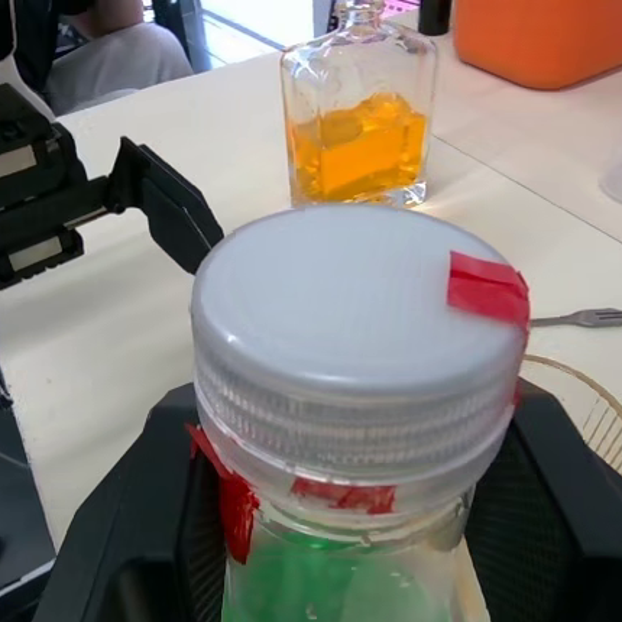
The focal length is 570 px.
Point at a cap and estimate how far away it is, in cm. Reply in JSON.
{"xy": [356, 324], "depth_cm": 5.8}
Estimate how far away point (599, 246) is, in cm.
38.3
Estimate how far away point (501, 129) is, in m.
0.500
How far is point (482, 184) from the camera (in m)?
0.443
